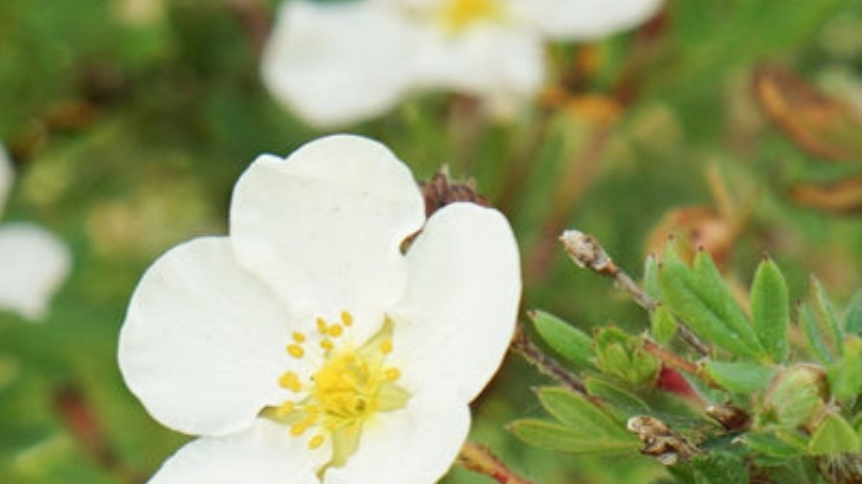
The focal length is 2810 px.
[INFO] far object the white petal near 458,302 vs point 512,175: point 512,175
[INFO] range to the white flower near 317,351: 20.8 cm
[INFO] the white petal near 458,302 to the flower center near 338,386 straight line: 1.4 cm
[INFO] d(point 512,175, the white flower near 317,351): 10.2 cm
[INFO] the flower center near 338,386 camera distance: 20.3 cm
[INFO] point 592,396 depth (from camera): 18.8 cm
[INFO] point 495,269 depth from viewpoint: 18.9 cm
